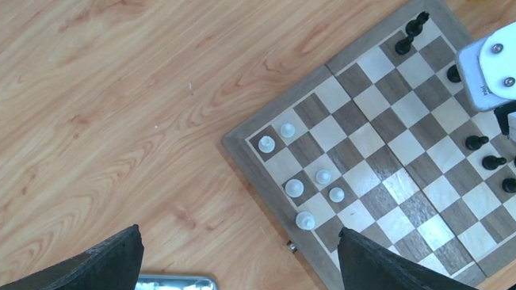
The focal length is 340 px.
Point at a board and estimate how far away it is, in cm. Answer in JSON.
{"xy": [392, 186], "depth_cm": 36.8}
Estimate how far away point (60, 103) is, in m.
0.428
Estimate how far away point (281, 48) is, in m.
0.408
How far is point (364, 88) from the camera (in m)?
0.374
